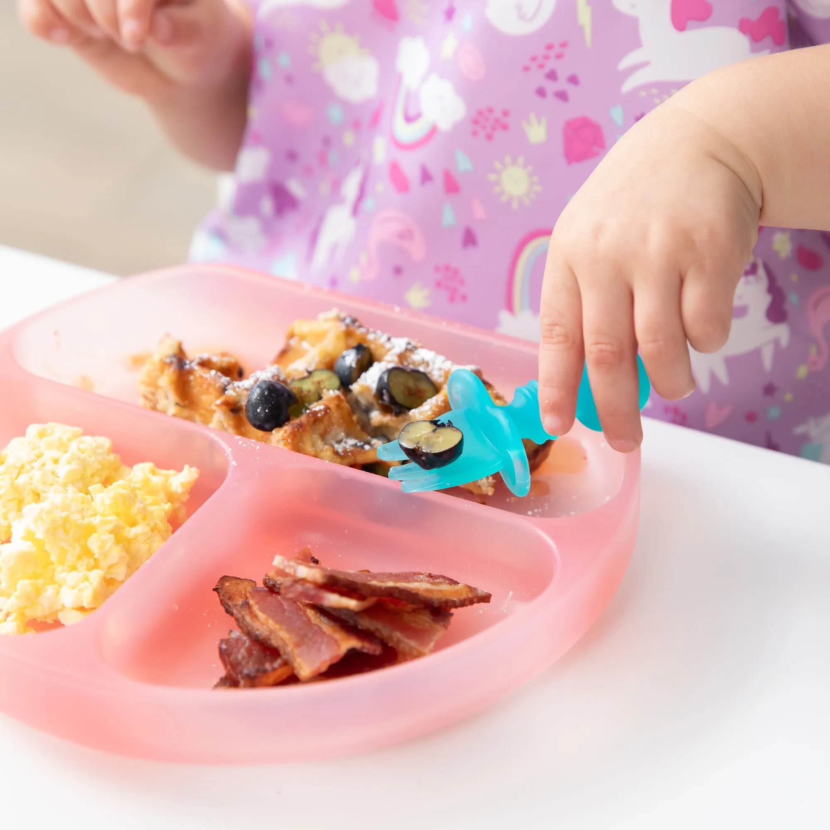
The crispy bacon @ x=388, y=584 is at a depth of 32.7 centimetres.
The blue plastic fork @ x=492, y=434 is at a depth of 37.0 centimetres.
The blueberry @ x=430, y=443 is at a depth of 36.2 centimetres.
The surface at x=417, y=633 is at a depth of 33.0 centimetres.
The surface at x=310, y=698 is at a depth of 31.1 centimetres.
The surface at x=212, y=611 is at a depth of 35.5 centimetres.
